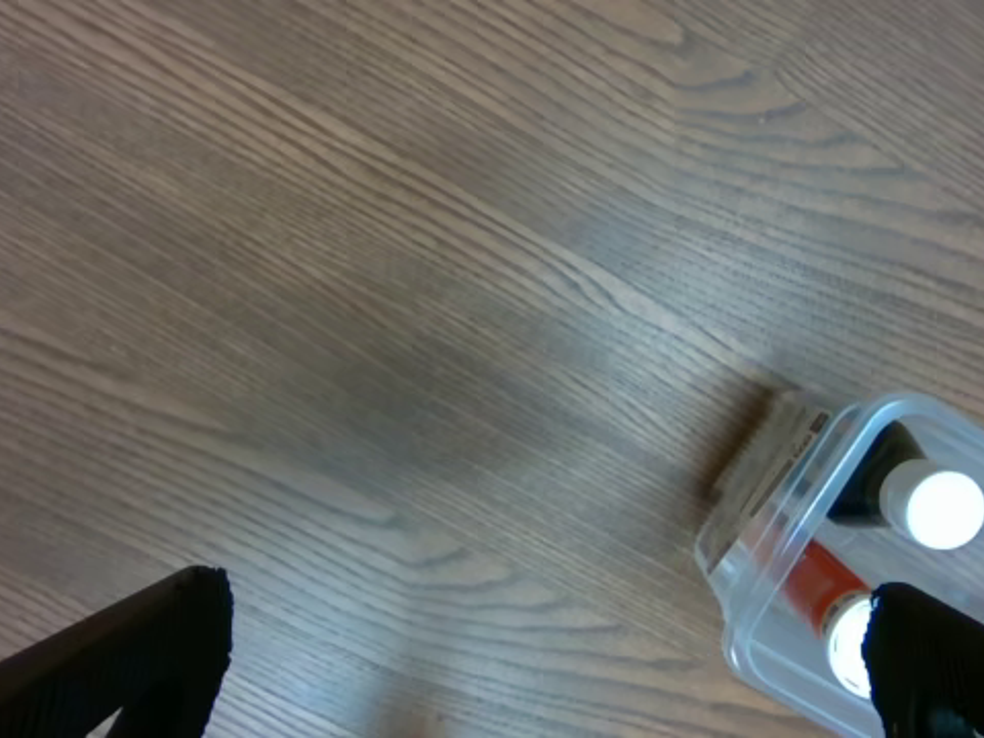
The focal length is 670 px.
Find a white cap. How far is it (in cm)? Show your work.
Pixel: (933, 499)
Opposite edges: (918, 541), (946, 470)
Apparent size = √((946 − 918)² + (541 − 470)²) = 76 px
Actual size ≈ 2.8 cm
Distance from the camera = focal length × actual size / apparent size = 670 × 2.8 / 76 = 24.7 cm
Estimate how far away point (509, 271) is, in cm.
33.3
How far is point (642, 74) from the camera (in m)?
0.326
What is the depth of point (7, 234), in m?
0.317
